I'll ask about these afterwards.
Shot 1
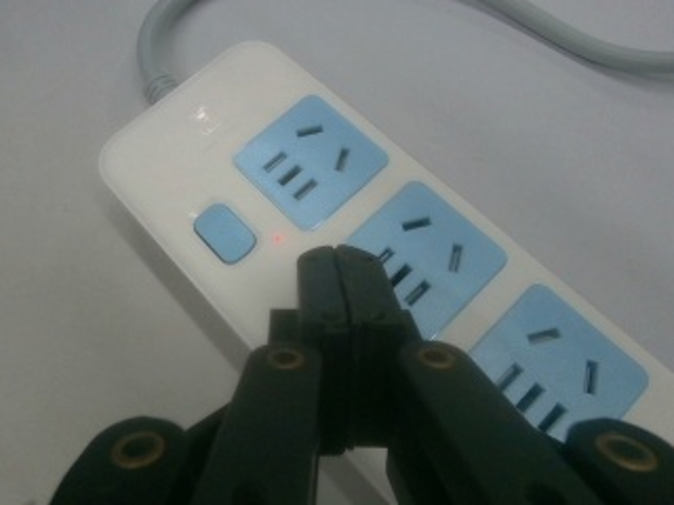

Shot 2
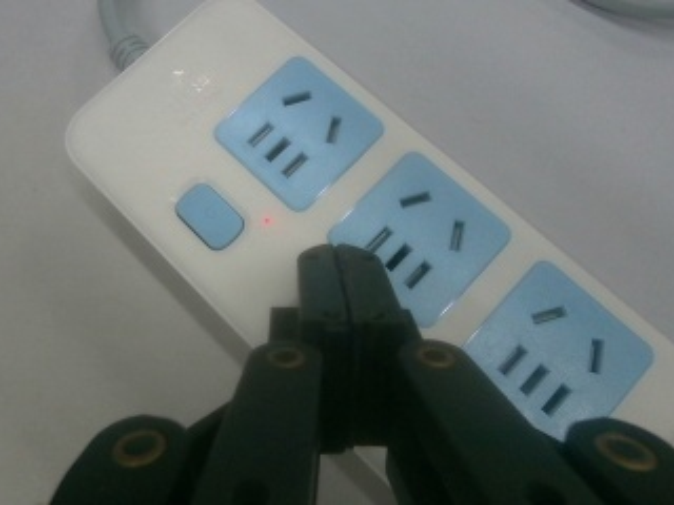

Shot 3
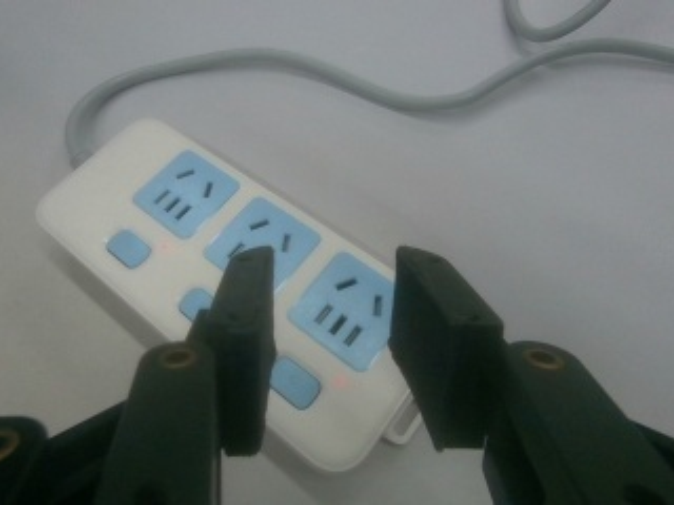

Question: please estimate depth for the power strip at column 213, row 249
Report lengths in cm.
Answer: The depth is 17.3 centimetres.

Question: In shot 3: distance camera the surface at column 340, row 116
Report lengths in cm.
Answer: Roughly 24.6 centimetres.

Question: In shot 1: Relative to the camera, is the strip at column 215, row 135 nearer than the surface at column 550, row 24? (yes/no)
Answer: Yes

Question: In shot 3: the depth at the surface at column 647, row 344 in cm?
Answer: About 19.6 centimetres from the camera.

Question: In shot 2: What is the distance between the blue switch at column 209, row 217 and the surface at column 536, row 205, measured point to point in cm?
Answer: I get 10.3 centimetres.

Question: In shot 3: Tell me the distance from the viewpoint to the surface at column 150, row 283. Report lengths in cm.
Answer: Looks like 16.7 centimetres.

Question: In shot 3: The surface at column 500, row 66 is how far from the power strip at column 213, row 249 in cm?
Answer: They're about 19.6 centimetres apart.

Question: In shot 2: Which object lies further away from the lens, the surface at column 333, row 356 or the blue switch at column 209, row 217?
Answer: Farther: the blue switch at column 209, row 217

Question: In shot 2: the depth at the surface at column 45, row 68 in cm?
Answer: Its depth is about 15.4 centimetres.

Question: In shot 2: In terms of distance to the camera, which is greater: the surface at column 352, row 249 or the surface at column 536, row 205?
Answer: The surface at column 536, row 205 is deeper.

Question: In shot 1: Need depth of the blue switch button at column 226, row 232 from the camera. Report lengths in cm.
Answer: I'd estimate 12.5 centimetres.

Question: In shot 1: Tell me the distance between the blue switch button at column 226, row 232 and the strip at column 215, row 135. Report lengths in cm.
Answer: 3.2 centimetres or so.

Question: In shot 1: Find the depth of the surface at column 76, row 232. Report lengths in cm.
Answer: The depth is 15.4 centimetres.

